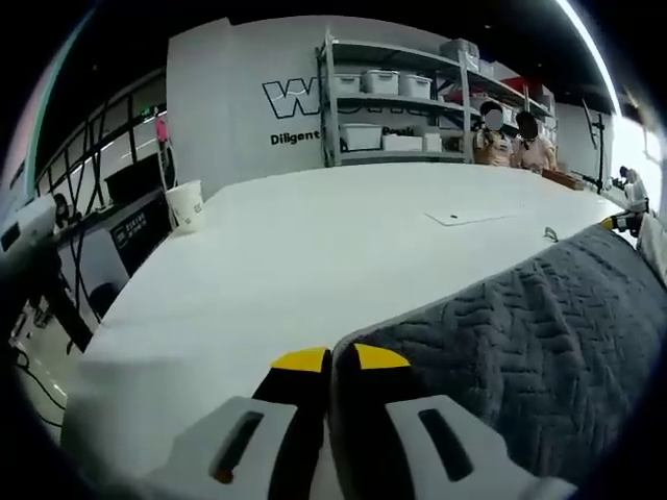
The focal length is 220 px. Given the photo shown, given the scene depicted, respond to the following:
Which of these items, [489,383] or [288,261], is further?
[288,261]

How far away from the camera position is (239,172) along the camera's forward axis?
7.027ft

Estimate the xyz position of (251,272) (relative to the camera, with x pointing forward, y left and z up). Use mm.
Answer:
(211, 87, -23)

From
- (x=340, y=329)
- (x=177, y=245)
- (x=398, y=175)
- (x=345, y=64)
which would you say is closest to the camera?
(x=340, y=329)

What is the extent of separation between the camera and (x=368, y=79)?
5.077ft

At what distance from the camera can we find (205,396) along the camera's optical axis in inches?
3.63

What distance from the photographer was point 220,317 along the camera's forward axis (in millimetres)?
154

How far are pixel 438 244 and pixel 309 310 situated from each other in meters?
0.16

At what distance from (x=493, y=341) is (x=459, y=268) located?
0.297 ft

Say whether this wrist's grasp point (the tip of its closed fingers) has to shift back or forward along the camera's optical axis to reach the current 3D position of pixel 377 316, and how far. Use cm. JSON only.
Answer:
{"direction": "forward", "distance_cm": 2.4}

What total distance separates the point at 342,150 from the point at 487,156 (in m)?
1.35

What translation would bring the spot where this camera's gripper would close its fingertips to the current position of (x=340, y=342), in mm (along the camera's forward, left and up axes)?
(3, -4, -6)

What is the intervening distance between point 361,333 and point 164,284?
226 millimetres

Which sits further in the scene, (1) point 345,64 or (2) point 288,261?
(1) point 345,64

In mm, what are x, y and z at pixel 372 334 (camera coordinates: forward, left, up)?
(129, -22, -53)

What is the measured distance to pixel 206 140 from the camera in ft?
6.00

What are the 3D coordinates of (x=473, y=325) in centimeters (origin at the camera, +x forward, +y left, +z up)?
(12.2, -9.2, -5.1)

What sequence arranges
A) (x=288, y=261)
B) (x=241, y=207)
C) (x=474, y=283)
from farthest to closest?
(x=241, y=207)
(x=288, y=261)
(x=474, y=283)

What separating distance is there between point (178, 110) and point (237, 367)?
8.657ft

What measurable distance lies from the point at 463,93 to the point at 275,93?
2.04m

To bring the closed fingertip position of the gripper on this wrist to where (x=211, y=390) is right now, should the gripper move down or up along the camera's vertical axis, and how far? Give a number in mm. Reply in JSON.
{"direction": "down", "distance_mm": 34}

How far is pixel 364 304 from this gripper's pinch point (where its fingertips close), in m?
0.04

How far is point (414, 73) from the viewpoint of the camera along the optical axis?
2.04 m

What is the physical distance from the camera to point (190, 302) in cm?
17.0

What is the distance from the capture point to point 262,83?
1.77 m

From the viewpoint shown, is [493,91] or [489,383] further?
[493,91]

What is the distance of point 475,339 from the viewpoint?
0.369ft
